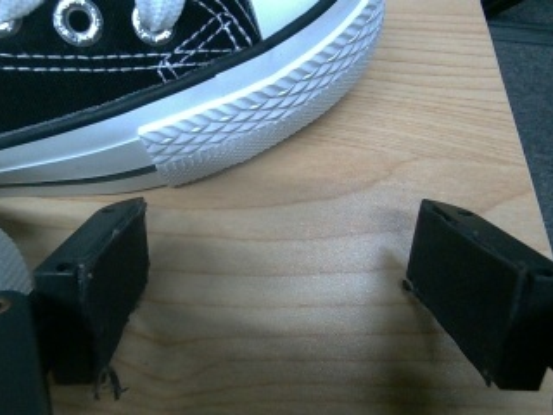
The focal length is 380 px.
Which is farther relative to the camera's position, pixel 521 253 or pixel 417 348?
pixel 417 348

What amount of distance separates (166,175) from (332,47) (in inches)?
2.21

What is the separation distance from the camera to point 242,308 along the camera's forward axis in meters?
0.10

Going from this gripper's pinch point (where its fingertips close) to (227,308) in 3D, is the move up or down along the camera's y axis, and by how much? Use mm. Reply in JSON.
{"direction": "down", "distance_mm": 21}

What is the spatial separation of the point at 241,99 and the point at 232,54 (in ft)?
0.04

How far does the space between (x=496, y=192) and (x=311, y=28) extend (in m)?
0.08

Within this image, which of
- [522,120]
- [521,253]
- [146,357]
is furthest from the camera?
[522,120]

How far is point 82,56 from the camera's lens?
0.262 ft

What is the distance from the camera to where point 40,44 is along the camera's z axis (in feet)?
0.25

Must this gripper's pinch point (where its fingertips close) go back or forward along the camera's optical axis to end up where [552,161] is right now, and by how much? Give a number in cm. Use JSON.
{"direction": "forward", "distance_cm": 82.9}

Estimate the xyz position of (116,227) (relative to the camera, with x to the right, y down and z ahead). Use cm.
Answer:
(-3.2, 0.4, 7.3)

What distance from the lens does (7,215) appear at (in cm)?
10.6

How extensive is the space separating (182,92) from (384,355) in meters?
0.08

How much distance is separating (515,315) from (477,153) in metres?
0.08

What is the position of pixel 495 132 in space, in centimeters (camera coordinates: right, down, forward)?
(7.5, -2.6, 13.7)

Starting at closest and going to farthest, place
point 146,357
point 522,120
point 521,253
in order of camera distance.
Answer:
point 521,253
point 146,357
point 522,120

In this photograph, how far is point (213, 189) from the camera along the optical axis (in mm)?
117

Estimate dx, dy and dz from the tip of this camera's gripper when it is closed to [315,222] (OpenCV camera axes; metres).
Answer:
(0.013, -0.002, 0.002)

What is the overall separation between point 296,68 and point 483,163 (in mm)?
75

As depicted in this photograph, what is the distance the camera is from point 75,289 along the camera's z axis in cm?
5.8

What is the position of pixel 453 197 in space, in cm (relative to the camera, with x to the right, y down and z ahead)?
(5.5, -0.3, 12.3)

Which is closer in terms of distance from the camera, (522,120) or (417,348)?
(417,348)

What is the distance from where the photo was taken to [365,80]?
0.14m

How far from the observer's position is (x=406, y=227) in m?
0.12

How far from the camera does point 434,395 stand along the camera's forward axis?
3.81 inches

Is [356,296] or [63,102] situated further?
[356,296]

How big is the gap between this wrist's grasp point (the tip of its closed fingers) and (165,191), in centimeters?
3.5
